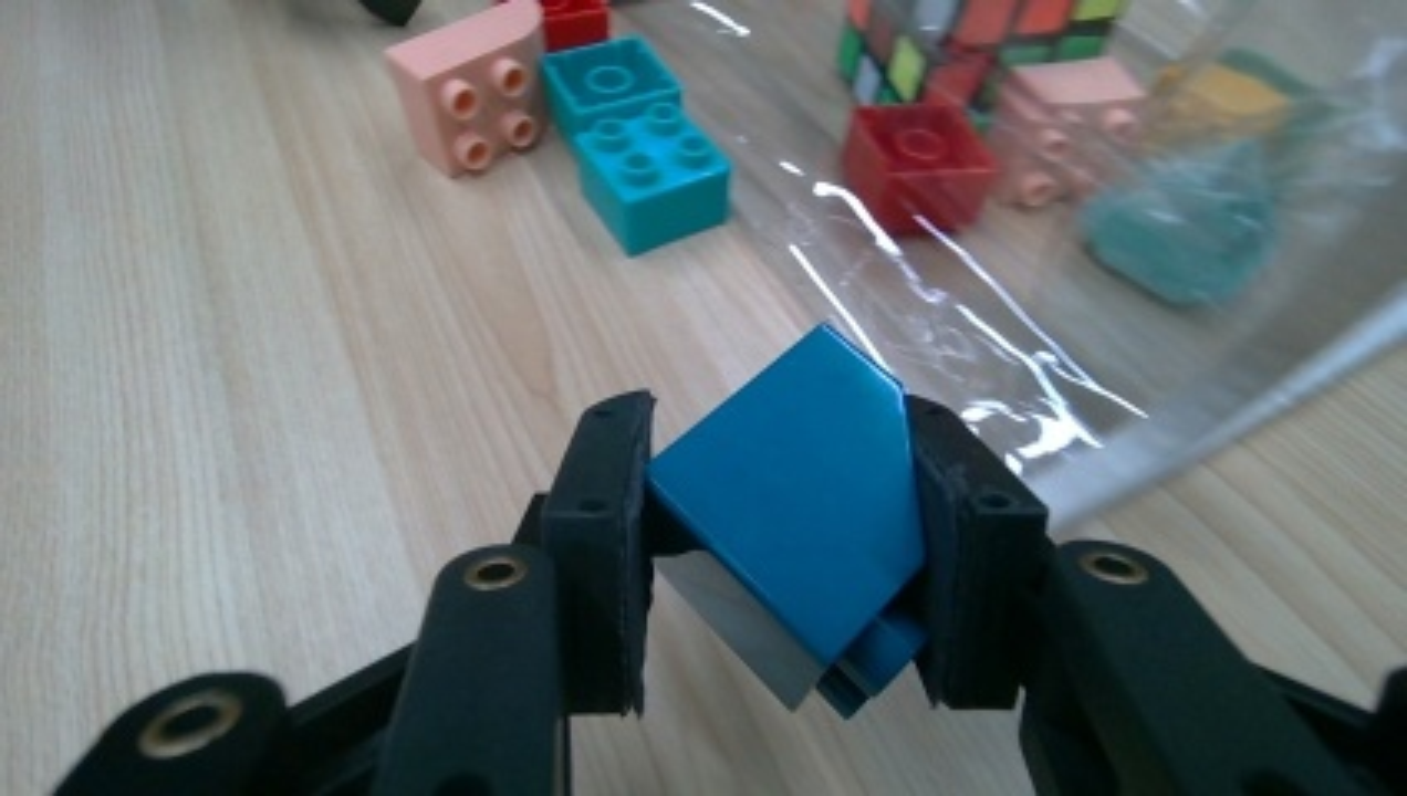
1. Give me the width of the blue building block @ column 652, row 167, please. Use a full sentence.
The physical width of the blue building block @ column 652, row 167 comes out to 1.4 inches.
2. Taking depth into account, what's the distance between the pink brick @ column 462, row 67 and the blue building block @ column 652, row 167? Use a full sentence.
The pink brick @ column 462, row 67 and the blue building block @ column 652, row 167 sit about 2.3 inches from each other.
3. Could you estimate how far the pink brick @ column 462, row 67 is from the camera? Use a full sentence.
From the viewpoint of this photo, the pink brick @ column 462, row 67 is 7.5 inches away.
4. Estimate the camera's range to the blue building block @ column 652, row 167. Use a full sentence.
In camera coordinates, the blue building block @ column 652, row 167 has a depth of 7.2 inches.
